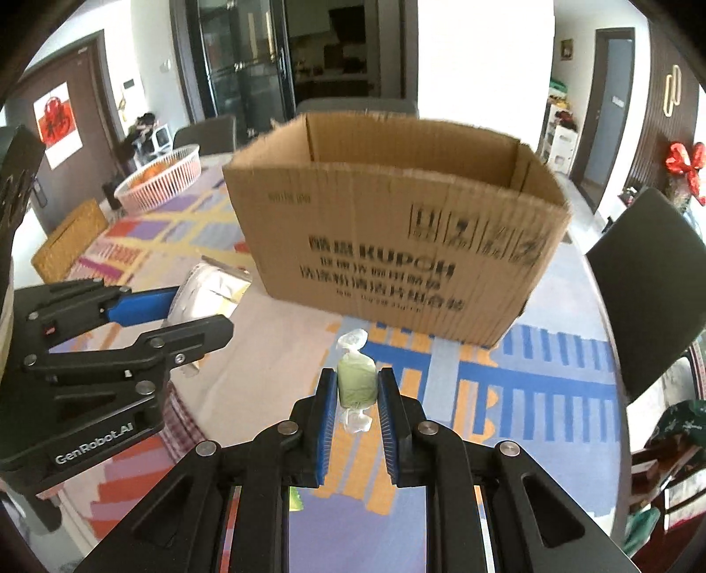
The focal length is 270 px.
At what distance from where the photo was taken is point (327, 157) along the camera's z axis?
280mm

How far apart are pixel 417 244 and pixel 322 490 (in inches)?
7.23

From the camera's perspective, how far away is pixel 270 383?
0.220 m

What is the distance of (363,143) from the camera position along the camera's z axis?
25.5cm

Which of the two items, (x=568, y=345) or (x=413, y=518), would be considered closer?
(x=413, y=518)

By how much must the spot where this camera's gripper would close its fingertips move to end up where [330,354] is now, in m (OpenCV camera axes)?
(-0.025, 0.008, 0.108)

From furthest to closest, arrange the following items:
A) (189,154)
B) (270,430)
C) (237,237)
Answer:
(189,154), (237,237), (270,430)

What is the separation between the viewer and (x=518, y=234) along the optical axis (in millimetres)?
131

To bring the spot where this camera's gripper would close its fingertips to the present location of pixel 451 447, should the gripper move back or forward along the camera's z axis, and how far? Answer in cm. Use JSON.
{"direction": "back", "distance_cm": 6.4}

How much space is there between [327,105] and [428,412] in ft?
2.597

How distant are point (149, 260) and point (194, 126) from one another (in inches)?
27.84

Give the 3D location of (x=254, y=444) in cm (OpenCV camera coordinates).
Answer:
(-2.9, 4.0, 6.6)

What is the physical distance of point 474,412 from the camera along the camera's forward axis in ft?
0.637

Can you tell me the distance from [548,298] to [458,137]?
0.676ft

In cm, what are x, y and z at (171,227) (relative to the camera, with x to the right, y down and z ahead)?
(-34.6, -14.1, 40.5)

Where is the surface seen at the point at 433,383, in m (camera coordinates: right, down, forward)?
(0.063, 0.067, 0.214)

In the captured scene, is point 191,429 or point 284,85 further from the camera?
point 284,85

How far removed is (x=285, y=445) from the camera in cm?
6.8

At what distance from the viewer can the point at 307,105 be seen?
63.3cm

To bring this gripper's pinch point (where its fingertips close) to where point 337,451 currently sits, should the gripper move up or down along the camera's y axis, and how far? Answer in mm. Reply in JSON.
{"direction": "down", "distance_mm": 74}

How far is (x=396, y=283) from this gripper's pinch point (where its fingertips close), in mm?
91

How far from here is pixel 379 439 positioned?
0.187m

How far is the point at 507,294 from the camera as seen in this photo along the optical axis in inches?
6.64

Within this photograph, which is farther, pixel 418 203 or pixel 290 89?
pixel 290 89

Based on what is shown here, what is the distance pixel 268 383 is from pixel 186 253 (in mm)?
265

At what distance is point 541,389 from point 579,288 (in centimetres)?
17.4

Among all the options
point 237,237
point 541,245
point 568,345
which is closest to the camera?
point 541,245
